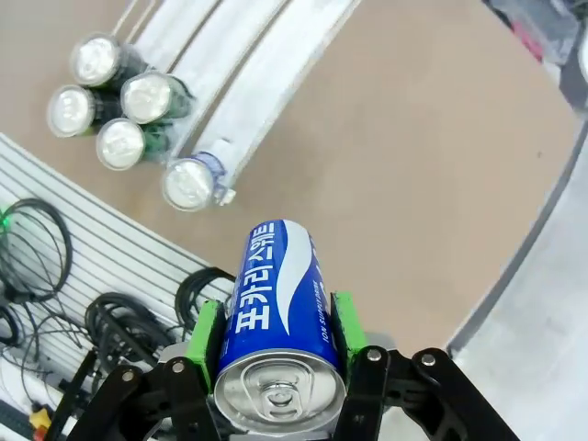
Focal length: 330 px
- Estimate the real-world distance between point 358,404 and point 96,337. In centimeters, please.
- Looks like 73.4 centimetres.
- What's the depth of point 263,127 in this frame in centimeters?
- About 42.6 centimetres.
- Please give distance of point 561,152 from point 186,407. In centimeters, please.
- Looks like 70.8 centimetres.
